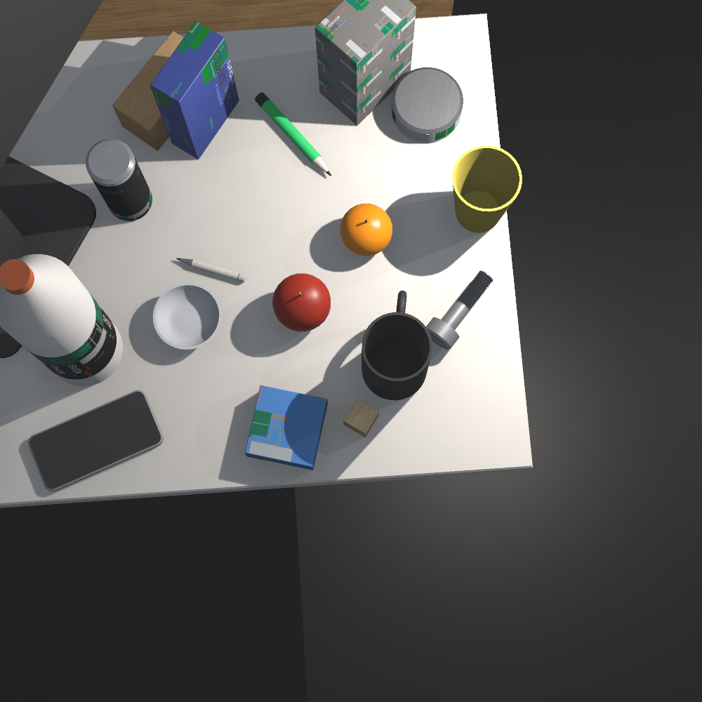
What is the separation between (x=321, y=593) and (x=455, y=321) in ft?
3.129

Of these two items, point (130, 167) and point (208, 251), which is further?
point (208, 251)

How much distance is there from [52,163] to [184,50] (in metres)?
0.254

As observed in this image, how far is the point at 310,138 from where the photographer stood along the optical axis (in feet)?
5.022

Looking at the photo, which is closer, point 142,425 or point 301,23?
point 142,425

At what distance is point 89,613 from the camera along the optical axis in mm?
2260

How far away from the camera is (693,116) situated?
8.069 ft

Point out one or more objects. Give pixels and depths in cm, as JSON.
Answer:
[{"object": "can", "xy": [427, 104], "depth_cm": 150.2}, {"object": "bolt", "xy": [458, 312], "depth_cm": 145.2}]

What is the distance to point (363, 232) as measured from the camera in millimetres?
1447

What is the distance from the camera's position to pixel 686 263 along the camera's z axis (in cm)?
239.5

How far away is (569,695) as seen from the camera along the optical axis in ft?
7.295

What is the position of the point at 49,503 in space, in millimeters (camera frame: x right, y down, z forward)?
(-346, 175, 1457)

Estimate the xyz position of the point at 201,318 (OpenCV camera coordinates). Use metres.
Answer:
(-0.174, -0.038, 1.478)

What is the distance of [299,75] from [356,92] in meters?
0.136

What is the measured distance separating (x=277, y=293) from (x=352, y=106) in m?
0.243

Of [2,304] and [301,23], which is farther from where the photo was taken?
[301,23]

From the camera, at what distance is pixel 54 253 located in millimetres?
1491

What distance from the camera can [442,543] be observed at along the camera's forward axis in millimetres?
2283
